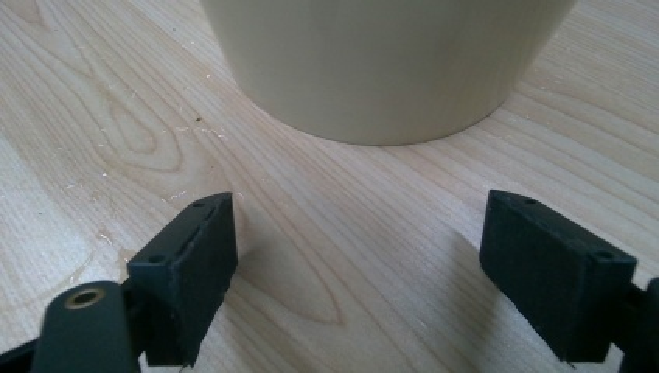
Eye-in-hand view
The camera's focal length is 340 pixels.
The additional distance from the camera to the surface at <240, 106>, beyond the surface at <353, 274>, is 3.3 centimeters.
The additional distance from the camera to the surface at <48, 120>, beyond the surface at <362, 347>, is 4.0 centimeters.
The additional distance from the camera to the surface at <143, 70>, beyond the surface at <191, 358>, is 8.3 centimeters.
